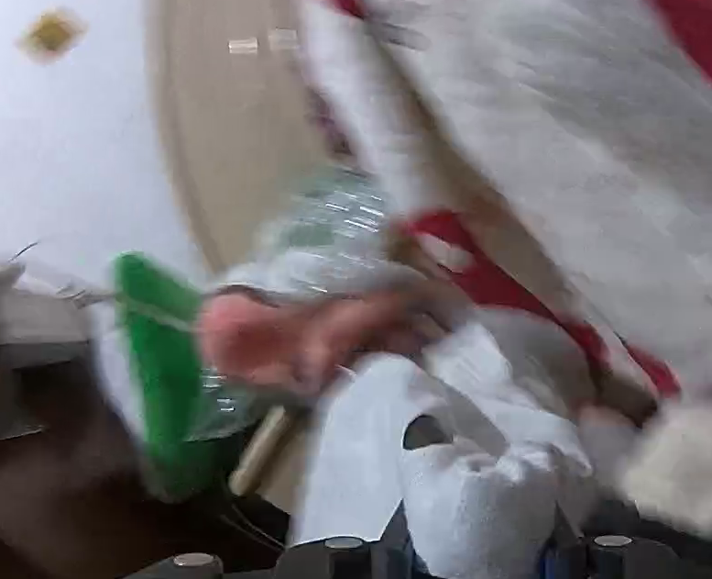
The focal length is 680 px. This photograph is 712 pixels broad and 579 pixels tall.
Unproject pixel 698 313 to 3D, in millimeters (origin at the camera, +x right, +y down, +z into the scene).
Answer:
(217, 12, 396)

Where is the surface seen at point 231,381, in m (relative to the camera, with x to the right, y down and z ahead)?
(-0.111, 0.079, 0.594)

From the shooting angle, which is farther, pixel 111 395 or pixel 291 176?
pixel 291 176

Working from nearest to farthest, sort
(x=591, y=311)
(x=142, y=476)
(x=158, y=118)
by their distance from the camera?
(x=591, y=311) → (x=142, y=476) → (x=158, y=118)

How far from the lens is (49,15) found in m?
1.00

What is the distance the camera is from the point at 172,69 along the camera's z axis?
2.992 feet

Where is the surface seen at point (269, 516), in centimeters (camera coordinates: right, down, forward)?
(-8.6, 20.9, 61.5)

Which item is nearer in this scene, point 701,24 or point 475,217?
point 701,24

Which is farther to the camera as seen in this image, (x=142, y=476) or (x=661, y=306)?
(x=142, y=476)

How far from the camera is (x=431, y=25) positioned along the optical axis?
0.42 meters

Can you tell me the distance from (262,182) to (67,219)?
0.33m

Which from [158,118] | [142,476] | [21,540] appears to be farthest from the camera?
[158,118]

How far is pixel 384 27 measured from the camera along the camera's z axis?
0.47m

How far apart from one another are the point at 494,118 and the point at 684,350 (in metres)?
0.20

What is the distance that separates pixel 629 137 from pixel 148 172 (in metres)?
0.77

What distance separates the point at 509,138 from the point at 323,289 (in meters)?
0.19

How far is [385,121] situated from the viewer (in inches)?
20.84

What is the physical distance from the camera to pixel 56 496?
1.520 feet

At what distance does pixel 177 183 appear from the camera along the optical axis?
0.91m

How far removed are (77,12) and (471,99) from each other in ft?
2.81

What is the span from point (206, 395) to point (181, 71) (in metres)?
0.51

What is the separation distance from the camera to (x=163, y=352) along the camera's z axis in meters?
0.62

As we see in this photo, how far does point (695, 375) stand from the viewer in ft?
1.34
